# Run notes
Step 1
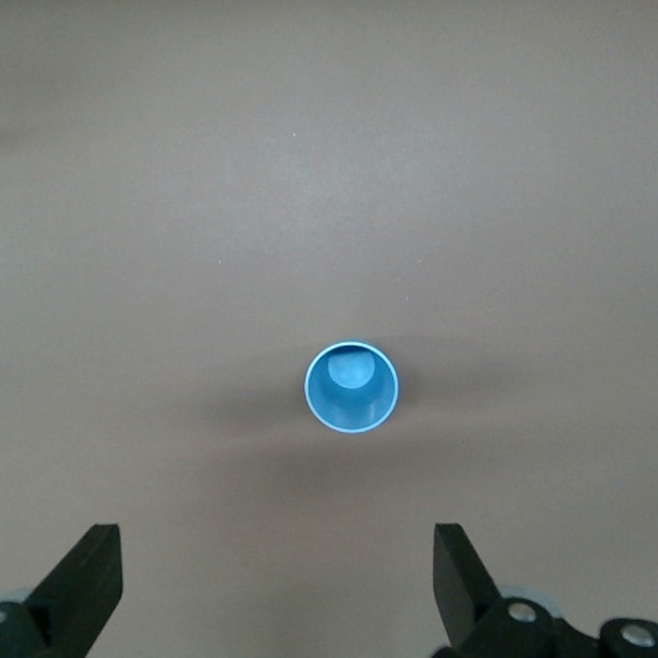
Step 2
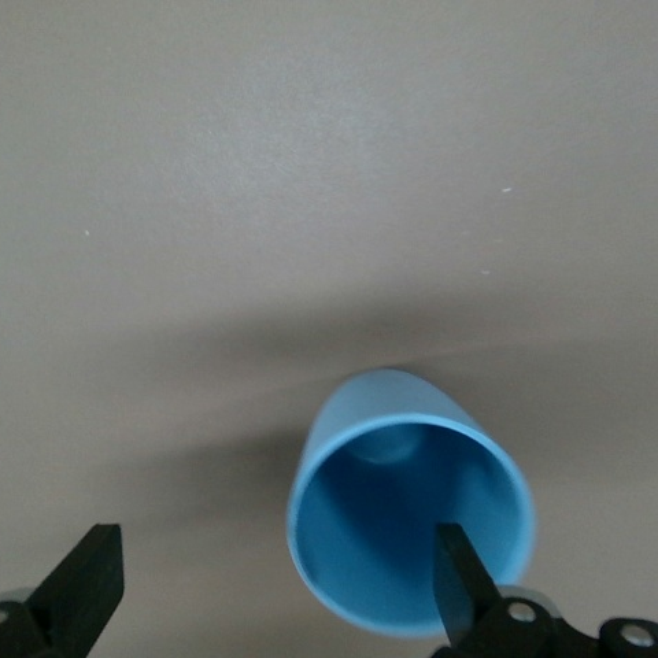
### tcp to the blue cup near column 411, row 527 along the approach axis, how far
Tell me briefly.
Estimated 7 cm.

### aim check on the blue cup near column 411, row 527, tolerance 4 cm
No.

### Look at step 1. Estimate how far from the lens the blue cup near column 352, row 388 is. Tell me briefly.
Close to 55 cm.

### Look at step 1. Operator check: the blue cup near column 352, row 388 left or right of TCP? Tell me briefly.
Right, as far as I can tell.

